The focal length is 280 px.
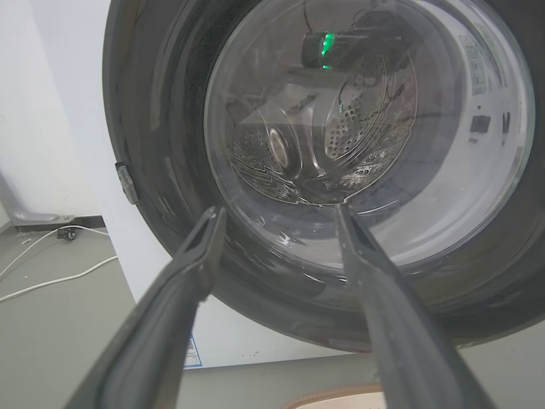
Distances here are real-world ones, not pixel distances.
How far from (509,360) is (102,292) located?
1.01 meters

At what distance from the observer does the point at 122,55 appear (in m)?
0.26

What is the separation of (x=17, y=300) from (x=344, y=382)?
2.959ft

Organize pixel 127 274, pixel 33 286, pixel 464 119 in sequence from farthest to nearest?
pixel 33 286
pixel 127 274
pixel 464 119

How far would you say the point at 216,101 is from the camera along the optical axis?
330mm

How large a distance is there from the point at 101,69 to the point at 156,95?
66 millimetres

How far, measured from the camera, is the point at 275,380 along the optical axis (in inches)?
21.77

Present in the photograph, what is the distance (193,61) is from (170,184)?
0.453 feet

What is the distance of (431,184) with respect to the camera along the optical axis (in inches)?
15.39

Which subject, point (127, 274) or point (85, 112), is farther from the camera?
point (127, 274)

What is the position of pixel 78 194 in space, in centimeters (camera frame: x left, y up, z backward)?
(68.9, 3.6, -100.3)

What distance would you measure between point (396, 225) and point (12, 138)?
1.15 meters

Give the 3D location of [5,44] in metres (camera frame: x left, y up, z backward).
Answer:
(0.743, 0.445, -0.746)

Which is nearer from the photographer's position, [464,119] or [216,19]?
[216,19]

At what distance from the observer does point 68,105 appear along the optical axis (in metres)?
0.30

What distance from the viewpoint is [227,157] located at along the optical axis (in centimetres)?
37.3

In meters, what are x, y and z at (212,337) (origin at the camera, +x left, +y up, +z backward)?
(0.108, -0.239, -0.508)

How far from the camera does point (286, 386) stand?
0.54 metres

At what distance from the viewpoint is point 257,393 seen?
1.751 feet

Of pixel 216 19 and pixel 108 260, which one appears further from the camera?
pixel 108 260

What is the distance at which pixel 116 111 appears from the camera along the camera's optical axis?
0.28m

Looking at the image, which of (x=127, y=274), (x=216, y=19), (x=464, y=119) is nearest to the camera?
(x=216, y=19)

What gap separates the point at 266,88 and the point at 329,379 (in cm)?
54.2
